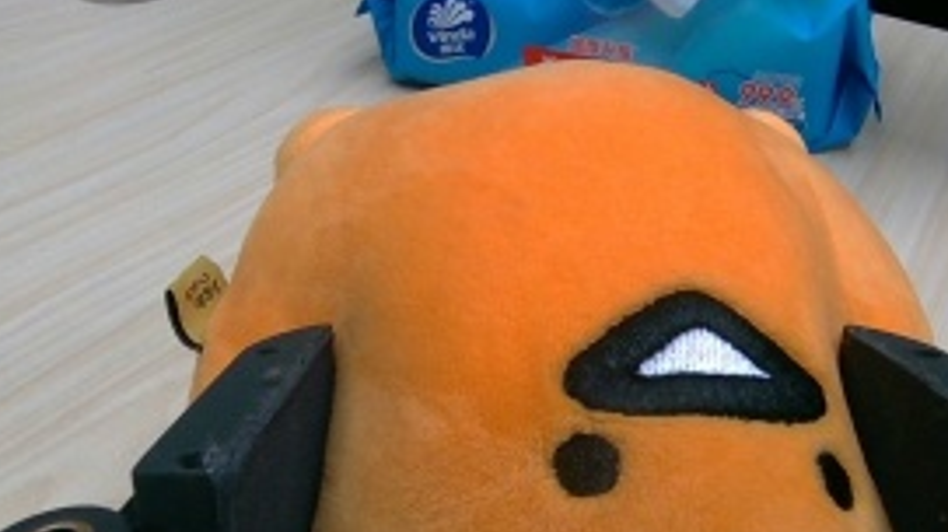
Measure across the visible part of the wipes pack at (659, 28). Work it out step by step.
Actual size ~ 19.7 cm
Opposite edges: (376, 28), (869, 28)
Apparent size = 869 - 376 = 493 px
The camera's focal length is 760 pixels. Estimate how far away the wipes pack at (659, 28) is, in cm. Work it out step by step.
Depth = focal length * actual size / apparent size = 760 * 19.7 / 493 = 30.4 cm
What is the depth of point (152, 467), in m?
0.062
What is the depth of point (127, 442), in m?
0.187
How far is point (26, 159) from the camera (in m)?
0.280
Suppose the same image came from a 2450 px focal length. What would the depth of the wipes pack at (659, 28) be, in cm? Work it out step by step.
Depth = focal length * actual size / apparent size = 2450 * 19.7 / 493 = 97.9 cm
